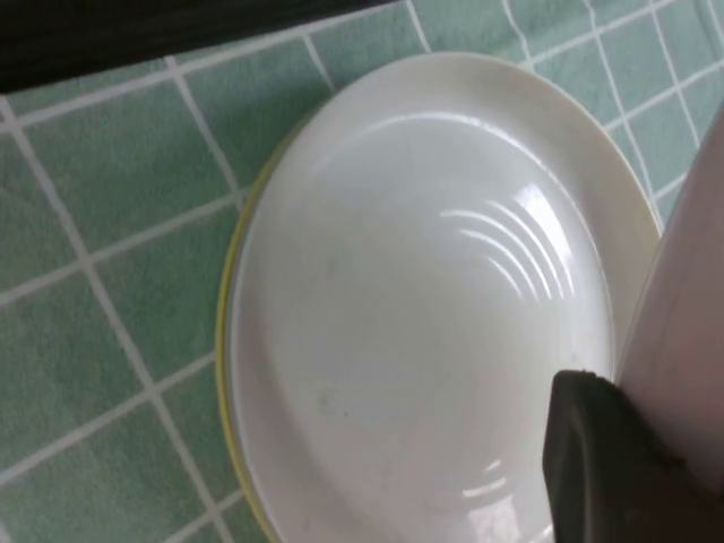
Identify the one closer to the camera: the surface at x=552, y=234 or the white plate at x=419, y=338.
The white plate at x=419, y=338

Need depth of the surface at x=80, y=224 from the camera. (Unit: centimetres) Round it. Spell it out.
Nineteen centimetres

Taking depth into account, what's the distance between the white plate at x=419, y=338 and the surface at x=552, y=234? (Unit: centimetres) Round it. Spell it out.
Eight centimetres

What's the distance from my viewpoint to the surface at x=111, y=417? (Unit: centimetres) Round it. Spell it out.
Eighteen centimetres

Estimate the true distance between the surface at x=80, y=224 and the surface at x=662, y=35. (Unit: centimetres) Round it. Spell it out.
Twenty-seven centimetres

